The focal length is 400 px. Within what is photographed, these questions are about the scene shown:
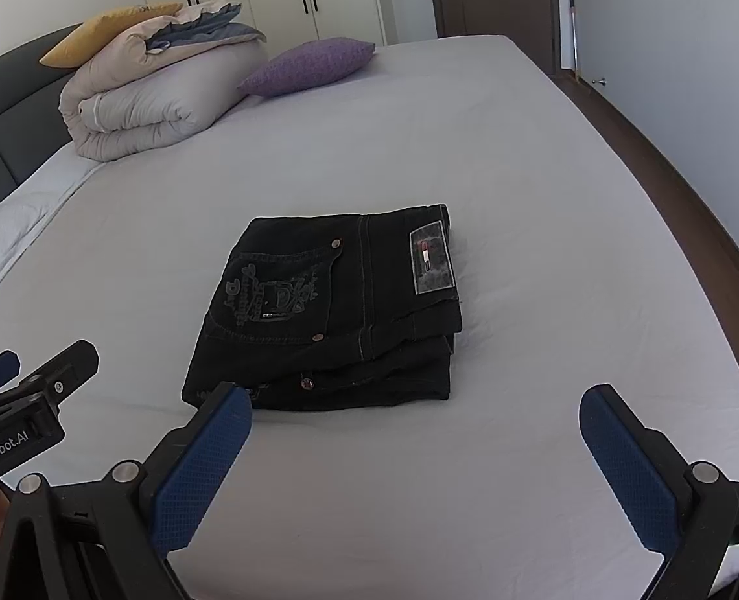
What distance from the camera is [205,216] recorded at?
2.125ft

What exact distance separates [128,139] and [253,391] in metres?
1.249

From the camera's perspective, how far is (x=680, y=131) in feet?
4.325

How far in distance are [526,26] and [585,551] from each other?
3.363m

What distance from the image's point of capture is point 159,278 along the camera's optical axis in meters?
0.546

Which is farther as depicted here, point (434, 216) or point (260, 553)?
point (434, 216)

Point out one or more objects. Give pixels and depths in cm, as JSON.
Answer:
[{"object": "bed", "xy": [491, 146], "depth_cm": 59.3}]

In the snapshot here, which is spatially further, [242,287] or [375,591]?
[242,287]

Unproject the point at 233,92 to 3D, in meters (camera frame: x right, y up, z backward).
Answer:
(-0.482, 0.690, -1.179)

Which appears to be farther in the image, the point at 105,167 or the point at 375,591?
the point at 105,167

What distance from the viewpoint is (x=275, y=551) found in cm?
24.8

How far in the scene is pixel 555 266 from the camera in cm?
37.7

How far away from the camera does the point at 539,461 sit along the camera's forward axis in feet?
0.828

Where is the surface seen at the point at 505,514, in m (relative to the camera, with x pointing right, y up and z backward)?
(0.087, -0.147, -0.233)

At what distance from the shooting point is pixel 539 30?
2423 mm

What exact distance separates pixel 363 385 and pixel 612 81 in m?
2.622

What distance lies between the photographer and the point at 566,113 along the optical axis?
0.657m

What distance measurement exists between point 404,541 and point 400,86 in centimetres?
101.1
